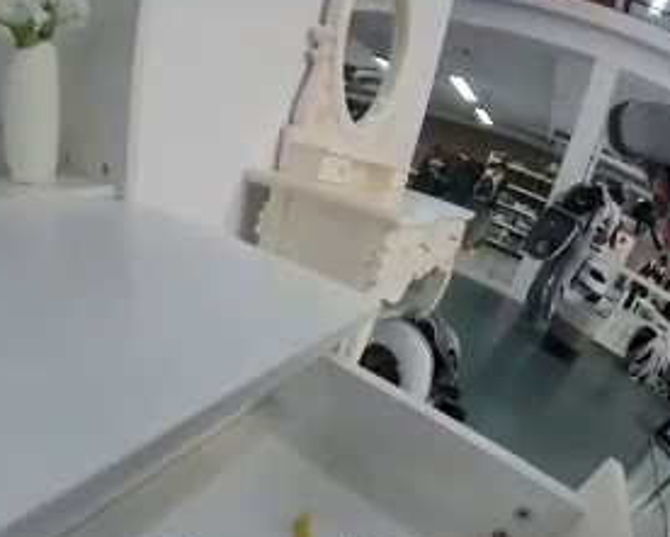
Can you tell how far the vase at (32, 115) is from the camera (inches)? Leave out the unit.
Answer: 15.0
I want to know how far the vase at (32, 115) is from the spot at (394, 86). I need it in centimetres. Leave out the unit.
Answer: 141.9
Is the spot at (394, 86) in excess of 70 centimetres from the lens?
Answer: Yes.
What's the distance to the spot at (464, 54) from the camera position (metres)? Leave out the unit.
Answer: 4.157
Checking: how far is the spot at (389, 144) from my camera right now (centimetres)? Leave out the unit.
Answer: 171.4
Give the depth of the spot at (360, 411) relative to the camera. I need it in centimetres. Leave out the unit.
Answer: 29.8
